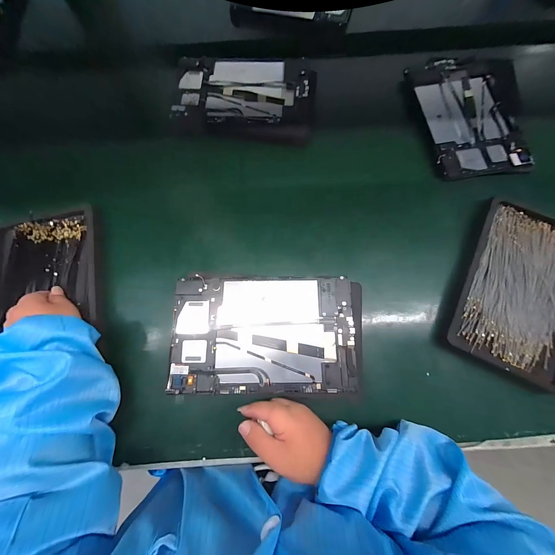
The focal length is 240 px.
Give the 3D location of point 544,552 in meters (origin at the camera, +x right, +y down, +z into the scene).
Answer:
(0.206, 0.212, 0.187)

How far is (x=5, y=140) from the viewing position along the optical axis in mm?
537

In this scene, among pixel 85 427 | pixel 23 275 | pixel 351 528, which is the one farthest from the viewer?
pixel 23 275

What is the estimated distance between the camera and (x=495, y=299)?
1.092ft

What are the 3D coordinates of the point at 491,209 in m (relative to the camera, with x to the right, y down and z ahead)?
(0.321, -0.102, 0.363)

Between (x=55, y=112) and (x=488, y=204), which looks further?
(x=55, y=112)

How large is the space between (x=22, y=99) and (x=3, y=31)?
0.118 meters

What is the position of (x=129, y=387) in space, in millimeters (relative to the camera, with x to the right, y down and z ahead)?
(-203, 151, 332)

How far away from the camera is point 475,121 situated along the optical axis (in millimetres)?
416

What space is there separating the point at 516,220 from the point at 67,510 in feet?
2.052

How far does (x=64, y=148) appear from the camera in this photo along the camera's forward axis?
2.080 feet

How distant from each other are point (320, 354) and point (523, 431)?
0.910ft

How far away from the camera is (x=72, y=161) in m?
0.653

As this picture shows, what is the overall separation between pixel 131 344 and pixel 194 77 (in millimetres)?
482

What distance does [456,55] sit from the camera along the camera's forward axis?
0.450 meters

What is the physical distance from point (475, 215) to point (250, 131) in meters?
0.381

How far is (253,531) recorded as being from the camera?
205 millimetres

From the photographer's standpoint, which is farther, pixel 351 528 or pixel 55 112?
pixel 55 112

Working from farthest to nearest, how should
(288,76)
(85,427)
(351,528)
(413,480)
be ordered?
(288,76)
(85,427)
(413,480)
(351,528)

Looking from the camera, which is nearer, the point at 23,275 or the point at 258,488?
the point at 258,488

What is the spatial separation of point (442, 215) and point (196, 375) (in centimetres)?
42.4

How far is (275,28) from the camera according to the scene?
561mm

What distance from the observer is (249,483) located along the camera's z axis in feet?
0.883
